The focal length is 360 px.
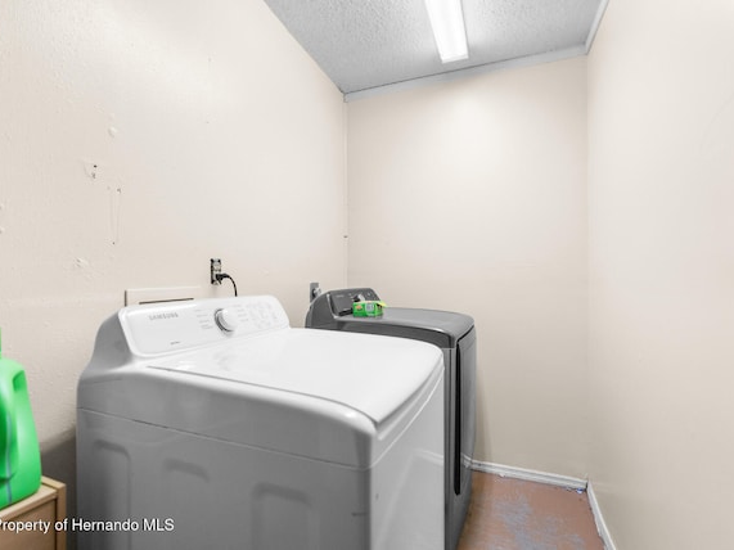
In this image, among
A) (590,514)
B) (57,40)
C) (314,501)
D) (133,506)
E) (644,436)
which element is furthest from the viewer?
(590,514)

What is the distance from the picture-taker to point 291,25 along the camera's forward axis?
6.00 feet

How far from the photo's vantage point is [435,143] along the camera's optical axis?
2339mm

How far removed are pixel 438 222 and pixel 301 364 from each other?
173cm

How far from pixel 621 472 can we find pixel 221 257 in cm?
177

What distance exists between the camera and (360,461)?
0.54 meters

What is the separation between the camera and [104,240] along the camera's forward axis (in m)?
0.96

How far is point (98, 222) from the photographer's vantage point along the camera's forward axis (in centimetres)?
95

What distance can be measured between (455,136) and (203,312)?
1914mm

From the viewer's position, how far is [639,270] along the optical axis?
1.29m

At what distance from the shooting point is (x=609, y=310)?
5.40ft

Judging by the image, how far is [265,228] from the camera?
1.67m

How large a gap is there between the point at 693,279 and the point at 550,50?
1767 millimetres

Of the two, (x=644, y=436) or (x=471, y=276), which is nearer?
(x=644, y=436)

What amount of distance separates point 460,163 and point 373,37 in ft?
2.86

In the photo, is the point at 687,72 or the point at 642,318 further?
the point at 642,318

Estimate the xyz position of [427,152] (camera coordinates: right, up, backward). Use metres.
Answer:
(0.39, 0.80, -2.36)

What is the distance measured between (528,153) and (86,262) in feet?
7.26

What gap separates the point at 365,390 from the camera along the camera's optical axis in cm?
64

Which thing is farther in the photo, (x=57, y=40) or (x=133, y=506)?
(x=57, y=40)

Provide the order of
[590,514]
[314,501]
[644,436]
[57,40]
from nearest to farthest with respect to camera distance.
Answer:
[314,501] → [57,40] → [644,436] → [590,514]

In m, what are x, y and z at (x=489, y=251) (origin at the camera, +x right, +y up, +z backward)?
(0.74, 0.15, -2.22)

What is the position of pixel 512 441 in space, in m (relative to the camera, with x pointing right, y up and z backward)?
(0.86, -0.99, -2.19)
